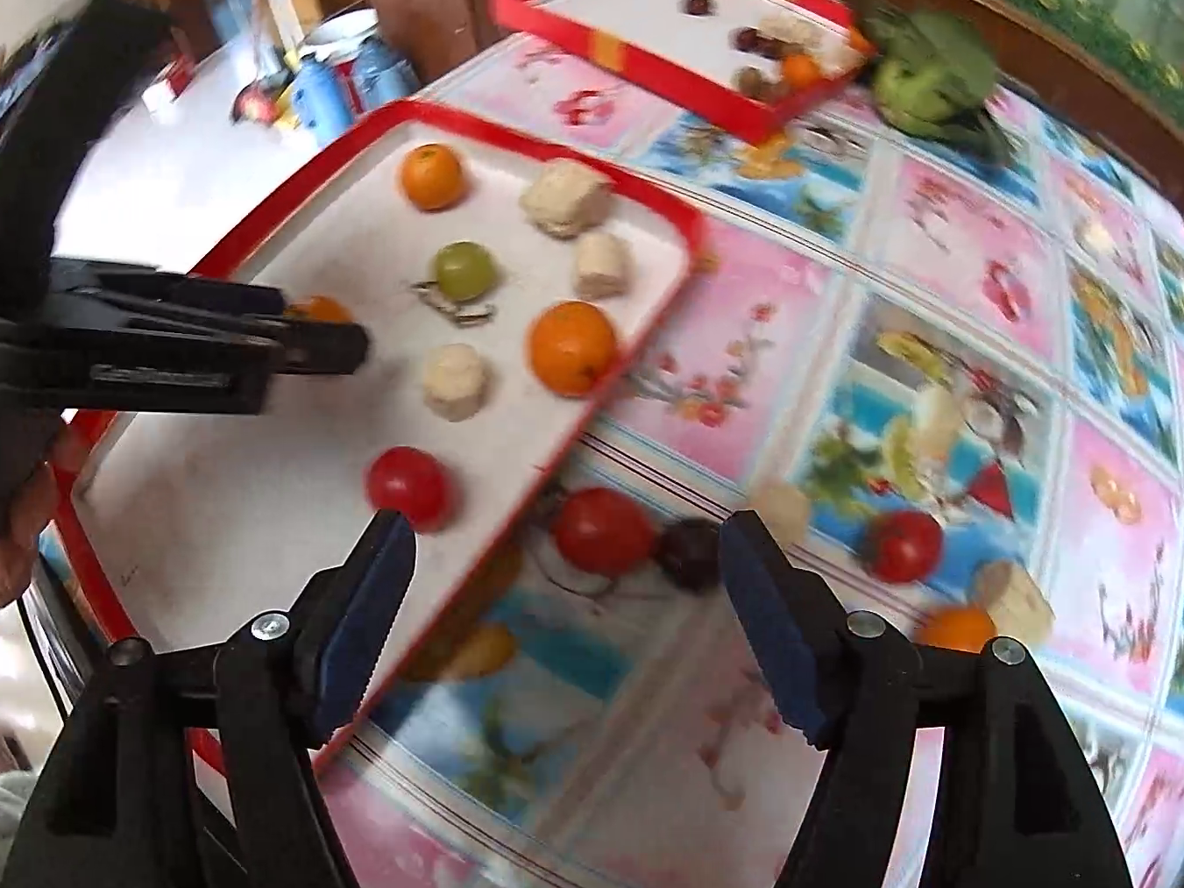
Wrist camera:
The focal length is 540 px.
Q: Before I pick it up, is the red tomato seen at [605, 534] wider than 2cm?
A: Yes.
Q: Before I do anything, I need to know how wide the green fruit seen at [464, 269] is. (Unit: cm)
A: ~2.6cm.
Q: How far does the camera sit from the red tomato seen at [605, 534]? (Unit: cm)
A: ~16.5cm.
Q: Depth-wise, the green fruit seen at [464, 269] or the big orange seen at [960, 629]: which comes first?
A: The big orange.
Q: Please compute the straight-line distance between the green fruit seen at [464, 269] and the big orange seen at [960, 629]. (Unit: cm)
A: ~24.1cm.
